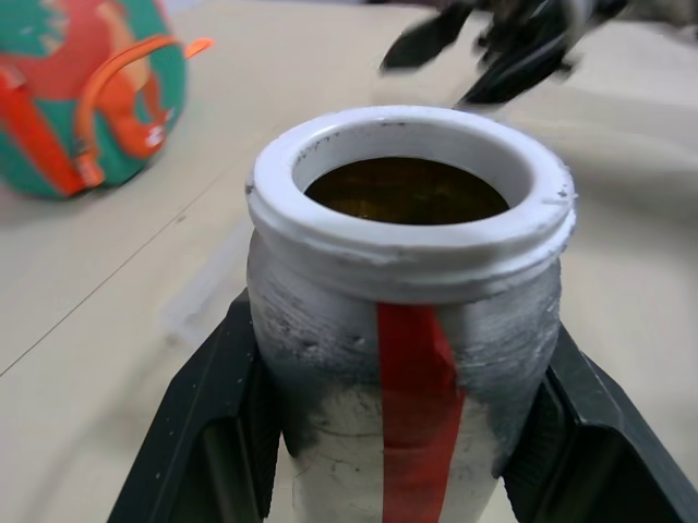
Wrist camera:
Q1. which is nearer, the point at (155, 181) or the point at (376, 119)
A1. The point at (376, 119)

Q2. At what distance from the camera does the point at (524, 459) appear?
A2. ~68mm

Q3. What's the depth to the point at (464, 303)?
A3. ~51mm

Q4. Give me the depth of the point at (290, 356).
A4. ~59mm

